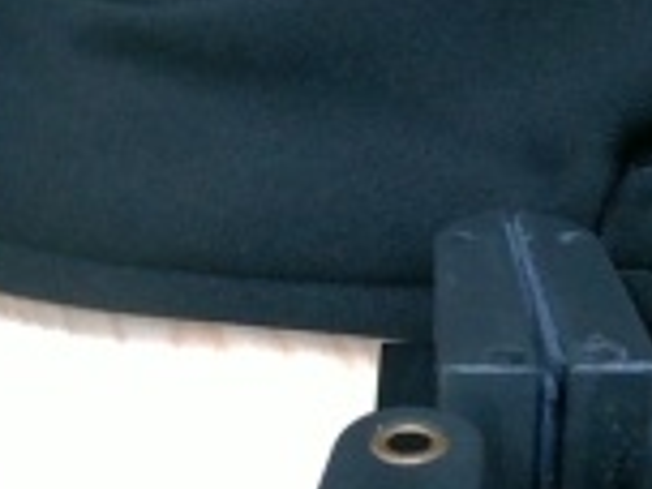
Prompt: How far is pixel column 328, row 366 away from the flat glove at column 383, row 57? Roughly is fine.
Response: 4 centimetres

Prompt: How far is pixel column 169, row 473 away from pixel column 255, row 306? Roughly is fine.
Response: 2 centimetres

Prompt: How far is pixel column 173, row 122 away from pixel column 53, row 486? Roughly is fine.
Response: 5 centimetres

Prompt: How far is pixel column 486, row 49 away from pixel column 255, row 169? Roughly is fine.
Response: 3 centimetres

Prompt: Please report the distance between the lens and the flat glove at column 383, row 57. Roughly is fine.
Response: 11 centimetres

